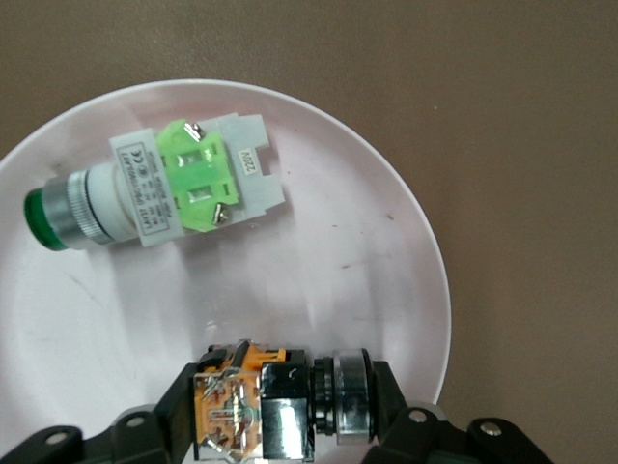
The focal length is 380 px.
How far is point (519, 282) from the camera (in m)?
0.164
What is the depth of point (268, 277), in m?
0.155
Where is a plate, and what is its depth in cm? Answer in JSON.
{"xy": [340, 270], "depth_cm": 15.7}
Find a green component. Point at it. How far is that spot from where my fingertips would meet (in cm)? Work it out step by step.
Where the fingertips would meet: at (288, 377), depth: about 16.4 cm
Green component: at (203, 184), depth: about 12.0 cm
Forward = object depth - fingertip depth = 12.0 - 16.4 = -4.4 cm
Right of the fingertips: about -2.5 cm
Down from the fingertips: about -7.9 cm
Total distance = sqrt(forward^2 + right^2 + down^2) = sqrt((-4.4)^2 + (-2.5)^2 + (-7.9)^2) = 9.4 cm
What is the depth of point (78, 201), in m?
0.118
